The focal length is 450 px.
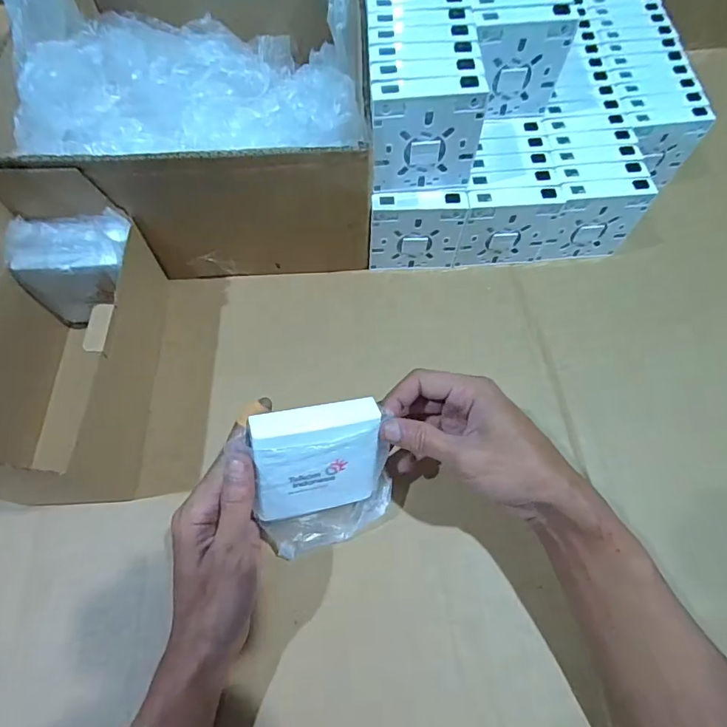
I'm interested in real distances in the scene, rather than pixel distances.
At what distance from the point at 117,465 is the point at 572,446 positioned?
15.24 inches

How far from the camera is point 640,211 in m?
0.426

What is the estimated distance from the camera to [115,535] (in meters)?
0.363

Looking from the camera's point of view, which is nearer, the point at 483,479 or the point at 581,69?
the point at 483,479

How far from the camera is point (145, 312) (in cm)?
45.2

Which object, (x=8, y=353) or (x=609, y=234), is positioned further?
(x=609, y=234)

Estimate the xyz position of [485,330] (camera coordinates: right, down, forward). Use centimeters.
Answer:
(11.9, -3.2, 44.5)

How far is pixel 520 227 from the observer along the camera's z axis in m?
0.430

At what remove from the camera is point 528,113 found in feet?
1.450

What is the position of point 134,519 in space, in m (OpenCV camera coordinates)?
(-0.185, 0.126, 0.367)

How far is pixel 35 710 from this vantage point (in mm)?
315

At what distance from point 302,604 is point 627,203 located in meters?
0.442

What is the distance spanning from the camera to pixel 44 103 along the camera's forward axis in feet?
1.177

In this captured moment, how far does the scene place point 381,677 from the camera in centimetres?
32.4

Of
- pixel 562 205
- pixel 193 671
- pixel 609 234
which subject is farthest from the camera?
pixel 609 234

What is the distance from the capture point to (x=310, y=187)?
36.4cm

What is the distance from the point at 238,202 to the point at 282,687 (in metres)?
0.370

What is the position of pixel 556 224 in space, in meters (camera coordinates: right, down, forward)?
(0.184, -0.132, 0.433)

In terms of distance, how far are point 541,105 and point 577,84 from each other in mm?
69

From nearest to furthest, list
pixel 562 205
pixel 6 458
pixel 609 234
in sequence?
pixel 6 458
pixel 562 205
pixel 609 234

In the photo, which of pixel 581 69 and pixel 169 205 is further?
pixel 581 69

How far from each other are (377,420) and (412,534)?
0.118 m

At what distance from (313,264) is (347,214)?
83 mm
